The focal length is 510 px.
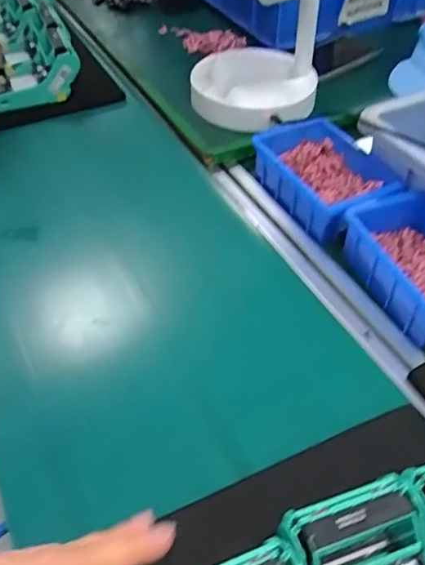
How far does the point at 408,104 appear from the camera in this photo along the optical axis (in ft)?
1.803

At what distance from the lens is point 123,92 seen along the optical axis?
0.700 meters

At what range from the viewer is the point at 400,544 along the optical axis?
274mm

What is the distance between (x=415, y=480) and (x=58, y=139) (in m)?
0.608

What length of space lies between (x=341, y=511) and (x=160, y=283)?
2.505 ft

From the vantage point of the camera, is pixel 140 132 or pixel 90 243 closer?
pixel 140 132

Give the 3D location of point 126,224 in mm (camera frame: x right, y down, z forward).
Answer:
(-150, -101, 898)

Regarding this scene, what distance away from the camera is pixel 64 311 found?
1.025 meters

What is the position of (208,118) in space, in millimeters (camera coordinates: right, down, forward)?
(-6, -208, 662)

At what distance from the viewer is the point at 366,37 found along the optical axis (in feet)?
2.613

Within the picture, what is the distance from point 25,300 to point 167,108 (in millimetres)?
475

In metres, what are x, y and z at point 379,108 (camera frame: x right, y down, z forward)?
(0.171, -0.178, 0.536)

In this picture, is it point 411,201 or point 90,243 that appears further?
point 90,243

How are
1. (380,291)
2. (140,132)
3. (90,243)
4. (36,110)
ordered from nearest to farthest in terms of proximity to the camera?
(380,291) → (36,110) → (140,132) → (90,243)

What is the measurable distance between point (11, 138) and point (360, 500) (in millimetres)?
605

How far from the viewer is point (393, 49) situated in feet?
2.634

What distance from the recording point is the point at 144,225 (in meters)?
0.911

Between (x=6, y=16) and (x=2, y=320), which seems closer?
(x=6, y=16)

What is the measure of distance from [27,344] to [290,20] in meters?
0.764

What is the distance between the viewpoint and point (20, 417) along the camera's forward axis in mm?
1133

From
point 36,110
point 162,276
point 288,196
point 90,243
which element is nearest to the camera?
point 288,196

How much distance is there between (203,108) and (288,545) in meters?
0.534

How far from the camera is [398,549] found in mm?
274
